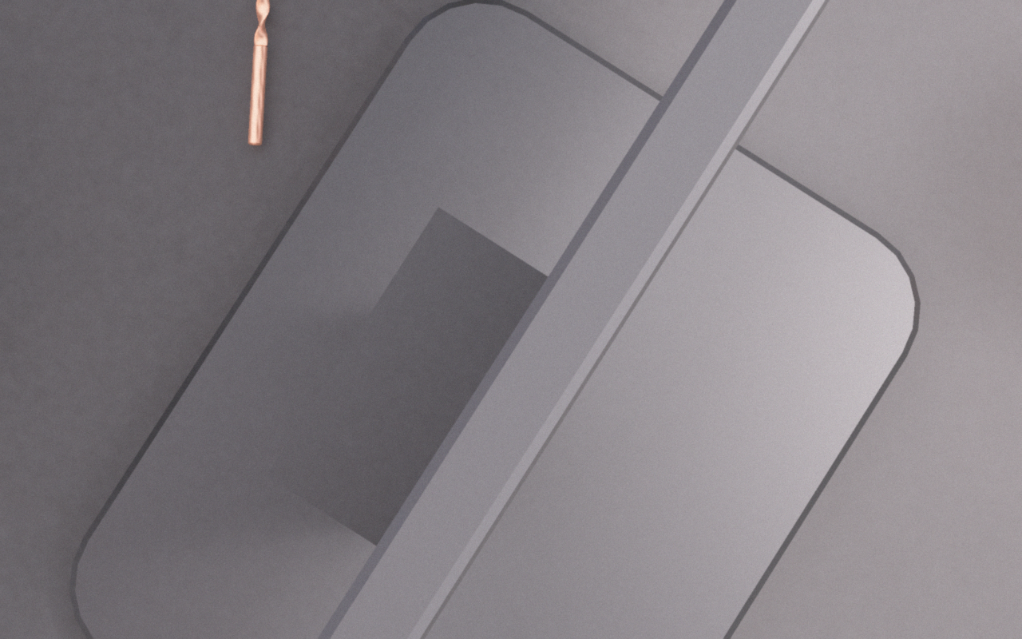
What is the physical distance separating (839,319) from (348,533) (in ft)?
0.499

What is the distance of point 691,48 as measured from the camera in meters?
0.704

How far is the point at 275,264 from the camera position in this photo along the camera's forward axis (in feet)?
2.262

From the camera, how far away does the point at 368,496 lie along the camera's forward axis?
417 mm

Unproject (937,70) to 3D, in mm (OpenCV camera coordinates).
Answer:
(124, -72, 704)

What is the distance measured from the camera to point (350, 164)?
0.691 m

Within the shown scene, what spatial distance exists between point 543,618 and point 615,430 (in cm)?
5.7

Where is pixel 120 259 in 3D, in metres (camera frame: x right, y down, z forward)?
(-0.113, -0.017, 0.699)

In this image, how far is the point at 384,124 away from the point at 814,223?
0.413ft

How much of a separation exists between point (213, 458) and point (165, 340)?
0.126 ft

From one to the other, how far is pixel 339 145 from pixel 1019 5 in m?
0.202

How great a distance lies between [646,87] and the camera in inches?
27.36

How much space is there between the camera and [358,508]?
416 millimetres

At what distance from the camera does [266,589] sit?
2.244 feet

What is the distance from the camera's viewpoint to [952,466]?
2.289 ft

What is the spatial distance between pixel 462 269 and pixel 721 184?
28.3cm

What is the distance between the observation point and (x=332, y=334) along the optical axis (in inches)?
27.10

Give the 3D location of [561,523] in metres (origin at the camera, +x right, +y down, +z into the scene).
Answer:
(0.014, 0.058, 0.686)
